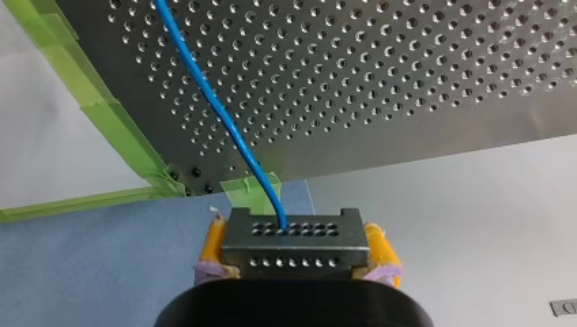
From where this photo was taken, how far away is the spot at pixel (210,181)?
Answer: About 482 mm.
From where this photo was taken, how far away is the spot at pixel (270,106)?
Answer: About 394 mm.
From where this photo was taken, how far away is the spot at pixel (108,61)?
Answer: About 367 mm.
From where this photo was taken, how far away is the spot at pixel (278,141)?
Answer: About 428 mm.
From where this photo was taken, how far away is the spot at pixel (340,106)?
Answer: About 389 mm.
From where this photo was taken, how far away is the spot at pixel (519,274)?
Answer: About 756 mm.
